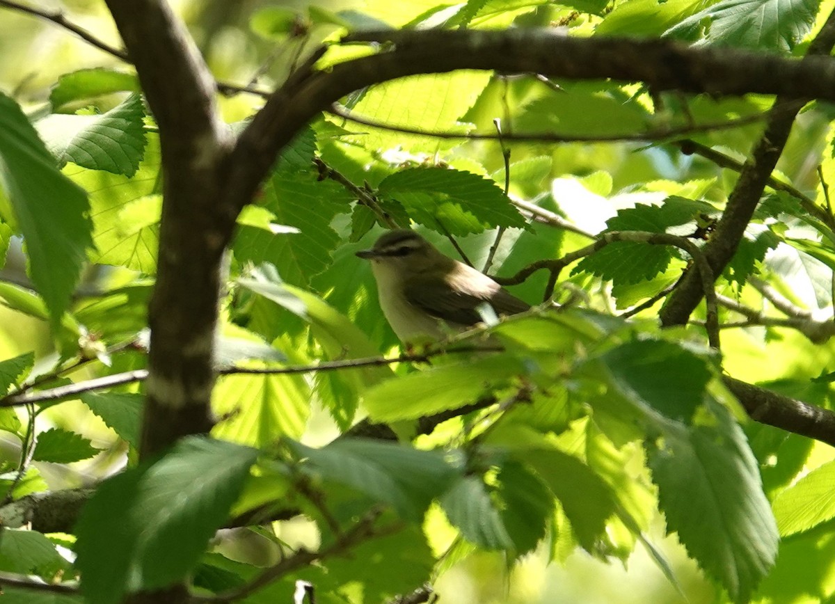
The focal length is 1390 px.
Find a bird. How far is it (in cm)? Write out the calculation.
Location: (431, 289)
Edge pixels: (356, 254), (523, 311)
Span in the image = sqrt((523 - 356)**2 + (311 - 254)**2) = 176 px
Physical span ~ 8.7 cm
Distance = focal length * physical span / span in the image = 1390 * 8.7 / 176 = 68.7 cm
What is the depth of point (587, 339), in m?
0.36
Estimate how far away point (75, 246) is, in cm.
36.3
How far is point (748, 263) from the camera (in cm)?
49.8
